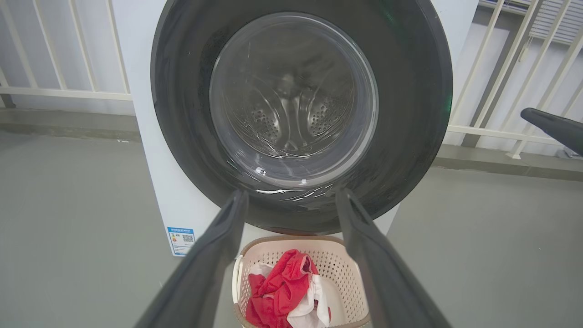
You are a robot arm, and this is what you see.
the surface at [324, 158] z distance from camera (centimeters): 50.2
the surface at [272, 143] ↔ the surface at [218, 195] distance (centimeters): 16.8
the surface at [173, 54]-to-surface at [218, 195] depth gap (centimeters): 13.6
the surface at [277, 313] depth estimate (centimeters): 47.1
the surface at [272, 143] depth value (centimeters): 50.8
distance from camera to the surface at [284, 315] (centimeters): 47.3
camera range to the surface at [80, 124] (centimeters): 125.7
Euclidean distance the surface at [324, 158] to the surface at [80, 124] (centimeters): 155.5
